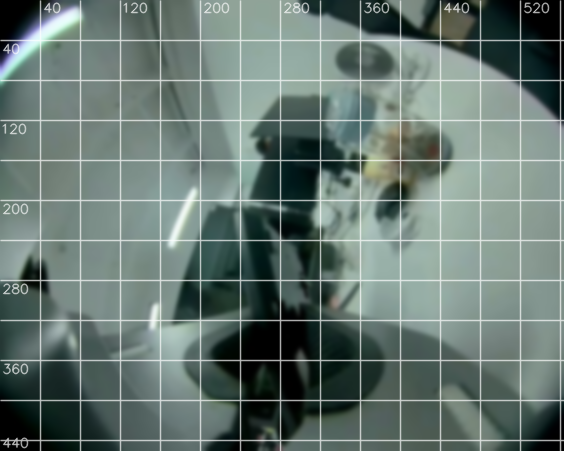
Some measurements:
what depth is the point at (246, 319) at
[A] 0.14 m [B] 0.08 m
B
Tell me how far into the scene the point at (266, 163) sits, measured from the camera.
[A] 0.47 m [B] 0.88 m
B
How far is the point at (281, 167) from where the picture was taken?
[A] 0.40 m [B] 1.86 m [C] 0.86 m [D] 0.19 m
C
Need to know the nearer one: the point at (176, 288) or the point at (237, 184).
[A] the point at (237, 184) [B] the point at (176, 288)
B
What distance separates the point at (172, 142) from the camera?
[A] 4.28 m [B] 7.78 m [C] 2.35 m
C
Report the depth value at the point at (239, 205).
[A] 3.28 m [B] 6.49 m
A
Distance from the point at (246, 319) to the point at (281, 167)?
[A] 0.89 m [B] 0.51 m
A
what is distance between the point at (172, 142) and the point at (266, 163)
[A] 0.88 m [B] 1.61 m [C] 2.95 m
C
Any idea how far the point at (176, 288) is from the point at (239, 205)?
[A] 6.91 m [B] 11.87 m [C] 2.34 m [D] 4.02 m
C
